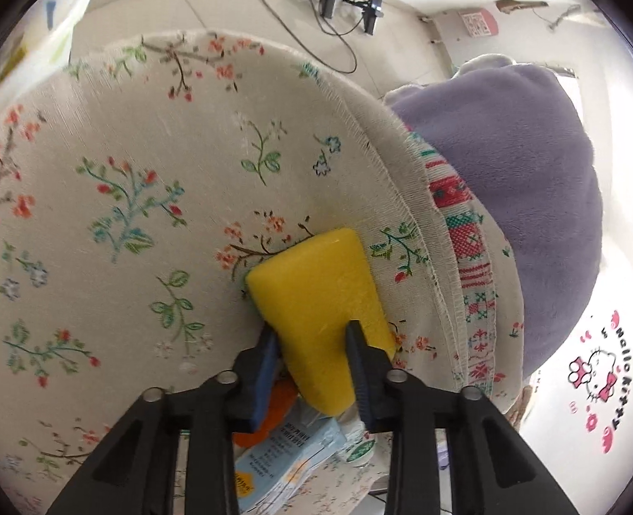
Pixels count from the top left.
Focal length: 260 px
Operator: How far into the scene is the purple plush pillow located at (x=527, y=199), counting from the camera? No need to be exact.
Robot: Estimated at 4 inches.
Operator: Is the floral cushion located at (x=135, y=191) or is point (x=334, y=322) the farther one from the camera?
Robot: That's point (x=334, y=322).
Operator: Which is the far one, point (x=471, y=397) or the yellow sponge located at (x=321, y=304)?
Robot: The yellow sponge located at (x=321, y=304) is further away.
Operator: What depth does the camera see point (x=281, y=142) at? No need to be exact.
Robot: Maybe 5 inches.
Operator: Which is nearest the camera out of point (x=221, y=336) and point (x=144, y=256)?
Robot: Going with point (x=144, y=256).
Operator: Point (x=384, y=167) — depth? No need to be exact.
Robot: Around 4 inches.
